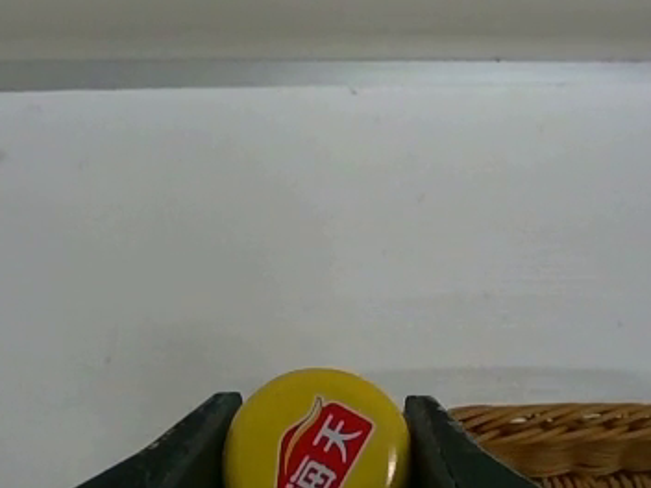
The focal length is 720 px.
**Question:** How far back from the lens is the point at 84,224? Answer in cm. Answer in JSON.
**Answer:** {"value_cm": 41}

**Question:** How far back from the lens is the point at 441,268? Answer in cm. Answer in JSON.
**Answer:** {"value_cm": 41}

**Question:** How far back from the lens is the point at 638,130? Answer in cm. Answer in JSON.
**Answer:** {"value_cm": 45}

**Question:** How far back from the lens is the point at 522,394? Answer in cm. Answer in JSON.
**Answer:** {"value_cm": 38}

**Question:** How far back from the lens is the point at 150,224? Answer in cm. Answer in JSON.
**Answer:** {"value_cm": 42}

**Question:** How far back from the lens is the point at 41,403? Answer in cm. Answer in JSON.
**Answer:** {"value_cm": 37}

